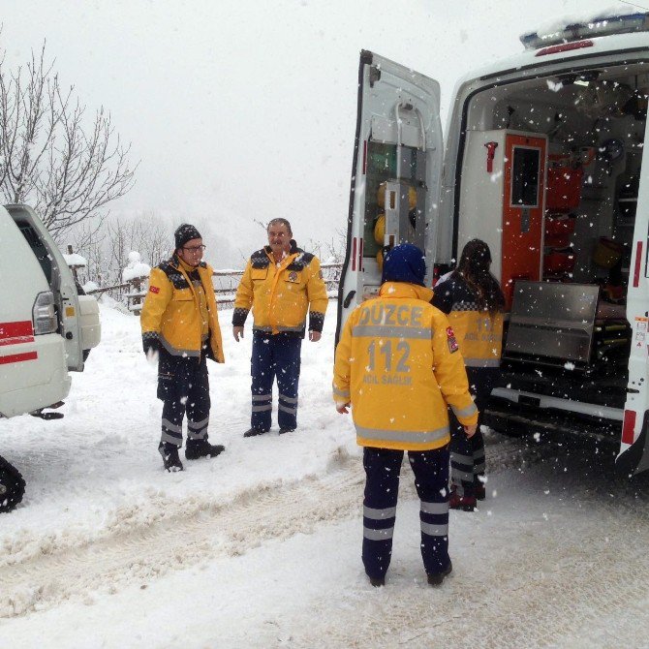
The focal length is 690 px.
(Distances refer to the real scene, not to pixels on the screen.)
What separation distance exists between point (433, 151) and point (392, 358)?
2653 mm

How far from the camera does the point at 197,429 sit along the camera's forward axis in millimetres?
5320

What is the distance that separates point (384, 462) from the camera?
334 cm

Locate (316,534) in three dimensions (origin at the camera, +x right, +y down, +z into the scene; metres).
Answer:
(-0.05, 1.22, 4.03)

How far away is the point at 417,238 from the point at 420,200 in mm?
295

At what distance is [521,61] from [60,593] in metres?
4.42

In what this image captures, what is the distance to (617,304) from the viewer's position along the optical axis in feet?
20.4

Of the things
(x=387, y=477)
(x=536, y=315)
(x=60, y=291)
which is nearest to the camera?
(x=387, y=477)

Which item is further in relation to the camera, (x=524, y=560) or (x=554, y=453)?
(x=554, y=453)

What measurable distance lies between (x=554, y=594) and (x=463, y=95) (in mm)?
3669

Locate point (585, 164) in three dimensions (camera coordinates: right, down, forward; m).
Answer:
(2.85, -1.75, 7.52)

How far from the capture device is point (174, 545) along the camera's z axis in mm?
3842

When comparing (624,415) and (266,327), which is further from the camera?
(266,327)

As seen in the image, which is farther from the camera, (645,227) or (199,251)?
(199,251)

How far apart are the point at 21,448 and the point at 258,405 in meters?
1.94

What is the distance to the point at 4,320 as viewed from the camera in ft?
13.6

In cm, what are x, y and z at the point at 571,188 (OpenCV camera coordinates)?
(258, -142, 721)

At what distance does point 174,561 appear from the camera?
12.0ft

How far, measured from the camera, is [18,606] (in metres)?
3.17

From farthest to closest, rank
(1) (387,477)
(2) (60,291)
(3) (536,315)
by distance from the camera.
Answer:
(3) (536,315) > (2) (60,291) > (1) (387,477)

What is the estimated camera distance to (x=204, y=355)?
5324 mm

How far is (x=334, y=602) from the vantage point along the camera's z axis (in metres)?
3.25

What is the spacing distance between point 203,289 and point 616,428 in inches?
120
